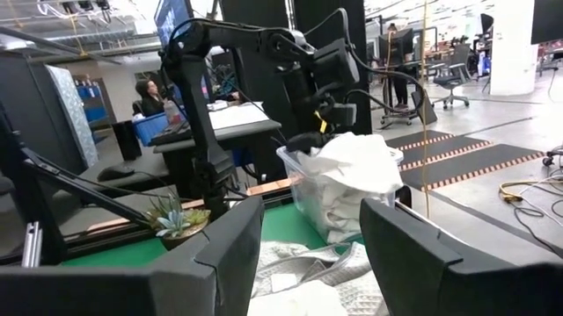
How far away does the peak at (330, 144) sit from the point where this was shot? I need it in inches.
The camera is 19.3 in from the peak at (330, 144).

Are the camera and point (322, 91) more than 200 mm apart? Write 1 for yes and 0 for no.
1

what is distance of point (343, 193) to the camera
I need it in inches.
The depth is 19.6 in.

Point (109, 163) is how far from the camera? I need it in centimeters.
Roughly 117.5 cm.

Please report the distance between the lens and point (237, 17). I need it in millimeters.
Depth: 2005 mm.

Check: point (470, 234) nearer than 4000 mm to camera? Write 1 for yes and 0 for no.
1

